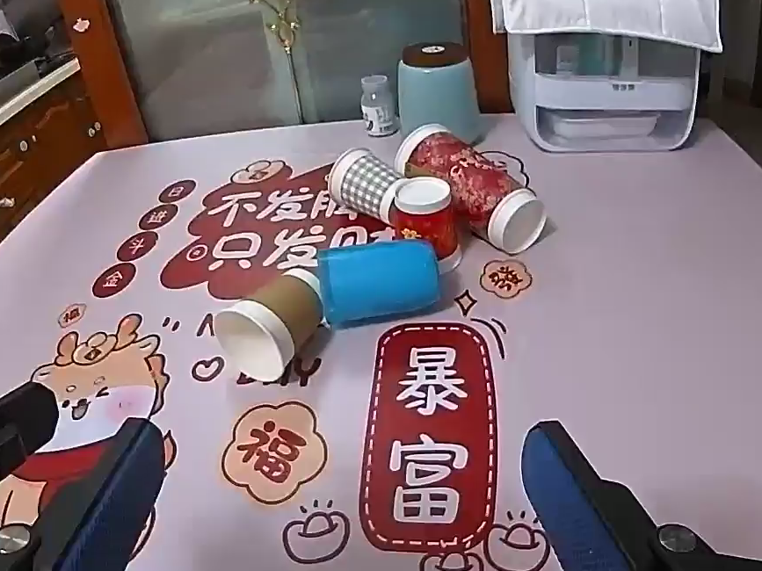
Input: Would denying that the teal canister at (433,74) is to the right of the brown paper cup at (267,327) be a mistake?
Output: Yes.
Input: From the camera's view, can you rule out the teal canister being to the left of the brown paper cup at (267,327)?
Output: Yes.
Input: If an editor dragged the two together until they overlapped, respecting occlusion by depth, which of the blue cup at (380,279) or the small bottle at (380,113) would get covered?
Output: The small bottle.
